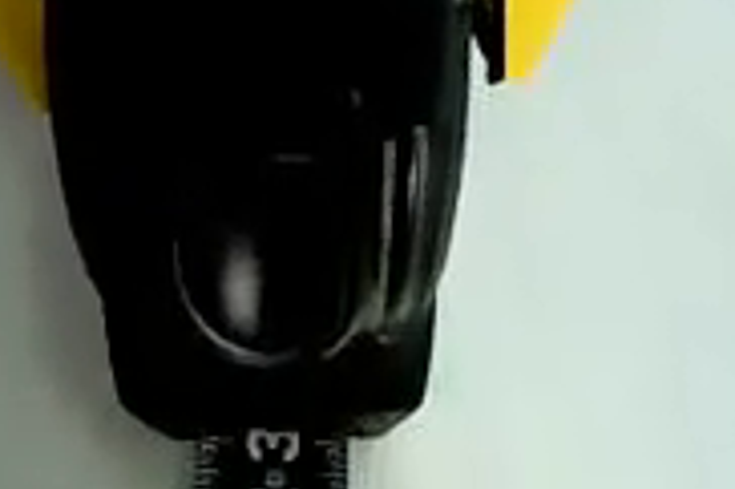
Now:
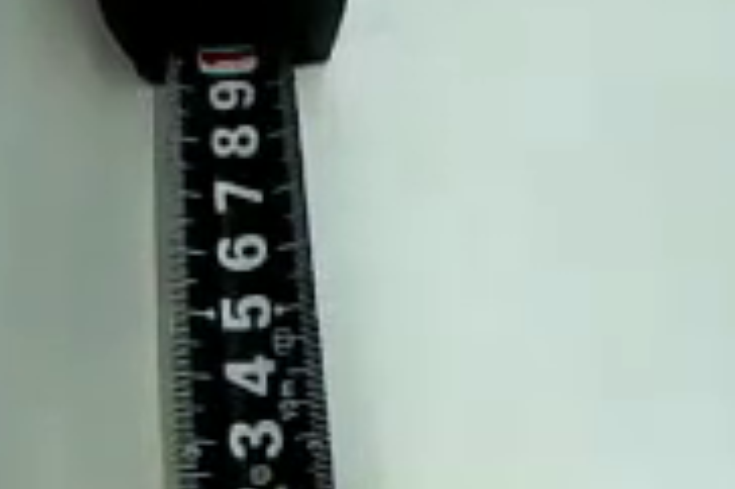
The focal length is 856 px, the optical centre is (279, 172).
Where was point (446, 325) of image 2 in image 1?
out of view
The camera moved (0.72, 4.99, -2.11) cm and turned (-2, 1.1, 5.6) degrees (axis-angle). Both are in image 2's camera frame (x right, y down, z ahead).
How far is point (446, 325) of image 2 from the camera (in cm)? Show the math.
Match in image 1: out of view, so can't triangulate
Depth ≈ 14.2 cm
